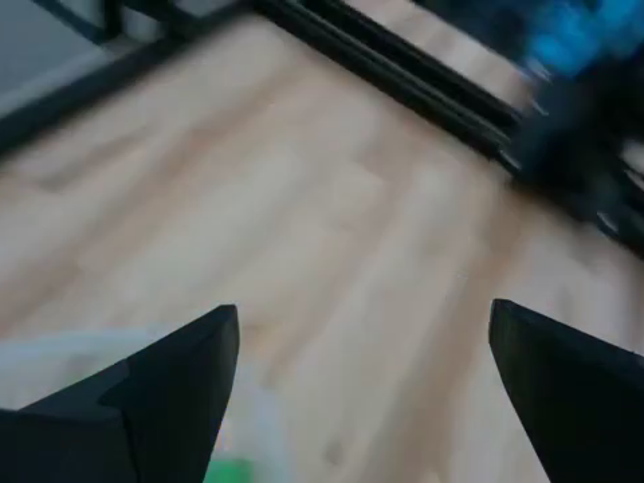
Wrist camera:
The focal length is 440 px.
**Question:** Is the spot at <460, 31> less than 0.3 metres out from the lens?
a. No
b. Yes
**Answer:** a.

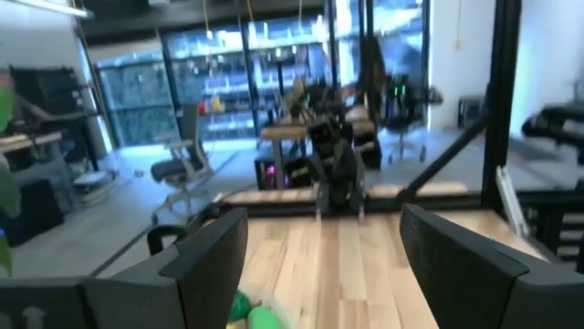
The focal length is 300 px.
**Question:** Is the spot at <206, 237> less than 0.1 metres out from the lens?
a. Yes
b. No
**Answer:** a.

